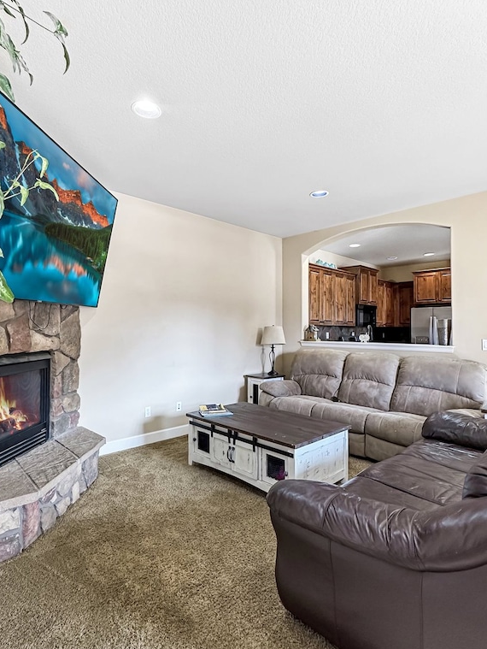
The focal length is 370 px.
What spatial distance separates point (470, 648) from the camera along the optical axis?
1067 millimetres

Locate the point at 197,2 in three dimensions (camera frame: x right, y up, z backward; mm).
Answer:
(-194, 1353, -1585)

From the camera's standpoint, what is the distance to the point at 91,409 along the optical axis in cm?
345

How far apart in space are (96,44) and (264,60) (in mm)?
824

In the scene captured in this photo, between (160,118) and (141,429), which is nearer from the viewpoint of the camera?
(160,118)

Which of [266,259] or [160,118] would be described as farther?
[266,259]

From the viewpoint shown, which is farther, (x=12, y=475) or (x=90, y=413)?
(x=90, y=413)

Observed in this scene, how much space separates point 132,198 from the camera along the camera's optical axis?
3.77m

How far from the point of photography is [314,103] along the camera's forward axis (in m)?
2.27

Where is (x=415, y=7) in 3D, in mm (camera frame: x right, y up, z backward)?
(733, 1351, -1628)

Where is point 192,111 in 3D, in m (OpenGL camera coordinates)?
(-0.32, 1.32, -2.33)

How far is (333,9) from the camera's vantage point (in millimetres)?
1627

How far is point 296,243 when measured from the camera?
17.3 ft

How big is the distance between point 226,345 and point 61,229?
2.53 meters

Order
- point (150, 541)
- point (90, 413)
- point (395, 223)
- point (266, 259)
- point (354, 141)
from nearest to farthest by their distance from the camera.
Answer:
point (150, 541), point (354, 141), point (90, 413), point (395, 223), point (266, 259)

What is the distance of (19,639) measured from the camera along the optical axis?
4.71 feet

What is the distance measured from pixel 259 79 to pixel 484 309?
118 inches

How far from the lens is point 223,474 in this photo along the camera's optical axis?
3.09 meters

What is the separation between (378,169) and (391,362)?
1.97m

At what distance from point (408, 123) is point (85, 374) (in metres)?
3.25

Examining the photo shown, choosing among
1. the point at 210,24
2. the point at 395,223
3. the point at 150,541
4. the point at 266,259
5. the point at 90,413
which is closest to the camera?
the point at 210,24

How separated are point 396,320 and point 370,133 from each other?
5566mm

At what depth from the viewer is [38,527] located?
2.10m
